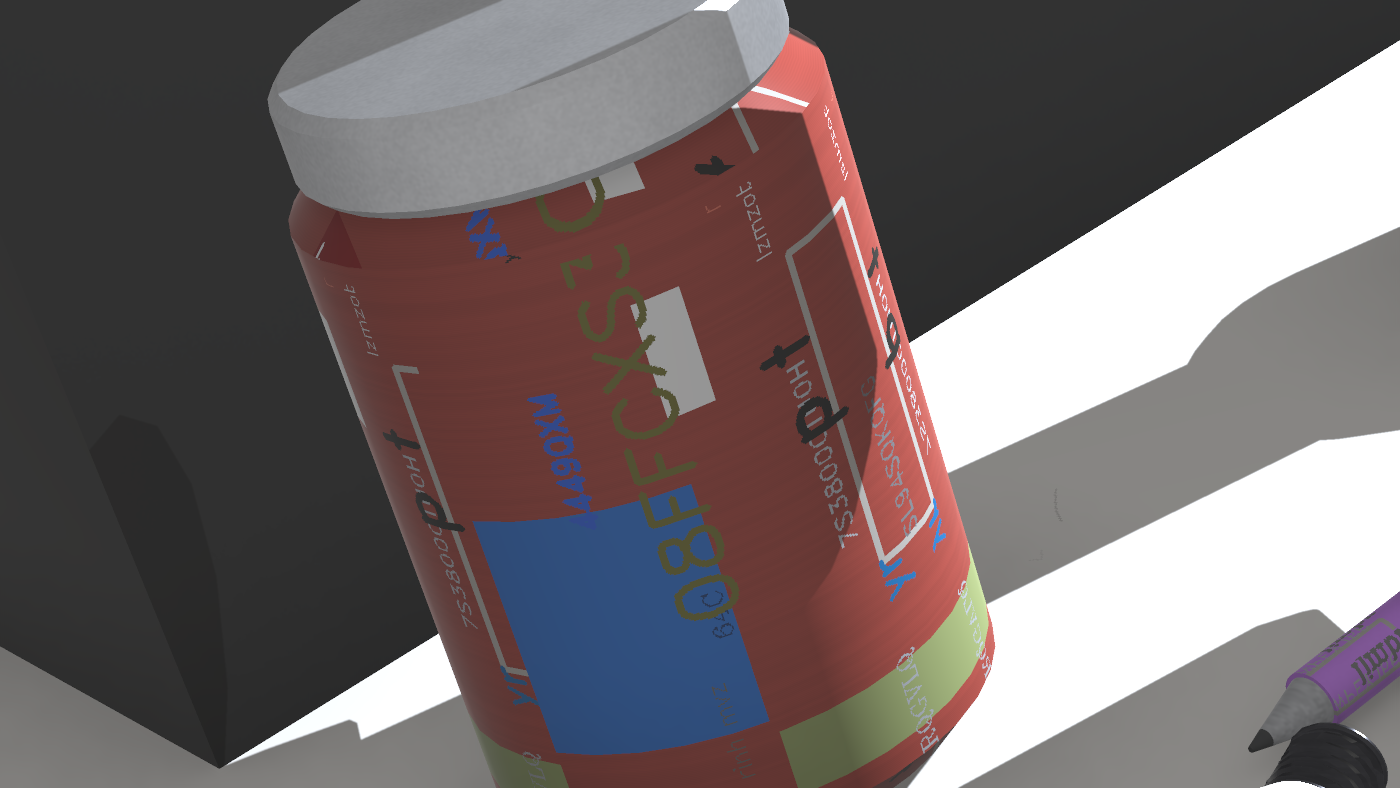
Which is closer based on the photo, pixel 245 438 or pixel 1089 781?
pixel 1089 781

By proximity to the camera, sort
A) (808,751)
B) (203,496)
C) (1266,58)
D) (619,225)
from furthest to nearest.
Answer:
(1266,58)
(203,496)
(808,751)
(619,225)

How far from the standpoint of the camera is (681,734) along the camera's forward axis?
50.0 centimetres

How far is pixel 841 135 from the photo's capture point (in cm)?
49.9

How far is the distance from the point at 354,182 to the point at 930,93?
0.634 feet

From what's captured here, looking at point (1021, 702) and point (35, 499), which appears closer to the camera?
point (1021, 702)

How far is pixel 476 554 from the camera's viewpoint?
0.498m

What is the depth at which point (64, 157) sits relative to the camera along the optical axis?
54.9 cm

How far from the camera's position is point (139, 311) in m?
0.561

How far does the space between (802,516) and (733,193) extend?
0.048 meters

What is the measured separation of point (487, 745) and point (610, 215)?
97 millimetres

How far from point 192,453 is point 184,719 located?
0.154ft

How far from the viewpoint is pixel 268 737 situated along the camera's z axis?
59.0 cm

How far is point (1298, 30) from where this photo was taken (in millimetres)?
699

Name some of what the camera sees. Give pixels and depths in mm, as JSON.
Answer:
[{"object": "jar", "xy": [636, 388], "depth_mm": 478}]

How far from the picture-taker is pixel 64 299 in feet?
1.816

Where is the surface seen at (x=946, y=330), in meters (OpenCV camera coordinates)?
(0.045, -0.012, 0.656)

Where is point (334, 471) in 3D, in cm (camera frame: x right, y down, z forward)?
(-6.0, 1.3, 58.8)
